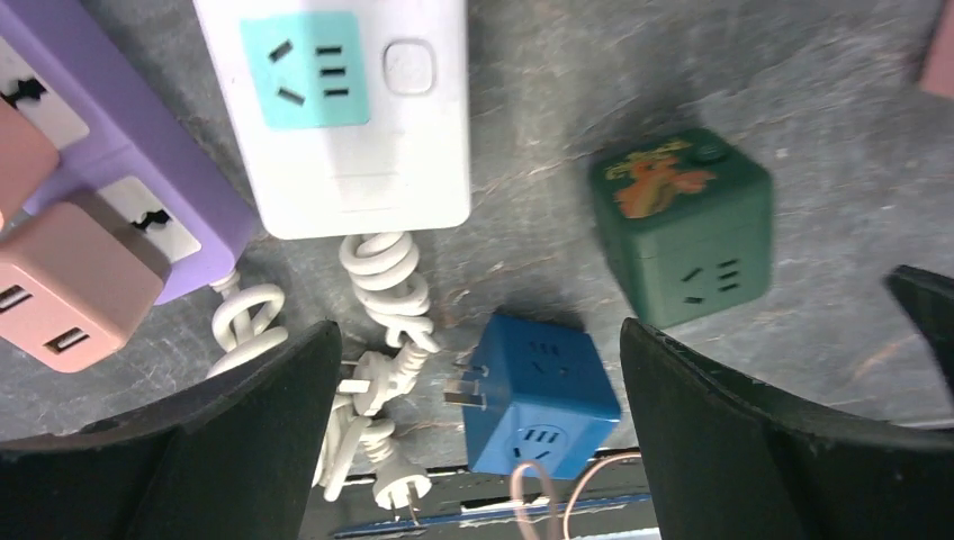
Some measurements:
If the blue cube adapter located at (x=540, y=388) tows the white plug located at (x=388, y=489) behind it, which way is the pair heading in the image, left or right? Right.
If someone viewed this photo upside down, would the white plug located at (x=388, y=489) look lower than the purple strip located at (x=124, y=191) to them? No.
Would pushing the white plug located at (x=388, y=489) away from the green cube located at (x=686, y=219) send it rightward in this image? No.
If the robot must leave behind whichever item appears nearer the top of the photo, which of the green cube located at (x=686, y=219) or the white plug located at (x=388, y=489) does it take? The white plug.
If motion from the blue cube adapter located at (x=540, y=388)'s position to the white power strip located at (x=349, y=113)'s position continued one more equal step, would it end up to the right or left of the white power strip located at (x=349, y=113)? Left.
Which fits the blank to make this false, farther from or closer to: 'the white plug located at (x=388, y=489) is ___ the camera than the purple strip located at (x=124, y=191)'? Closer to.
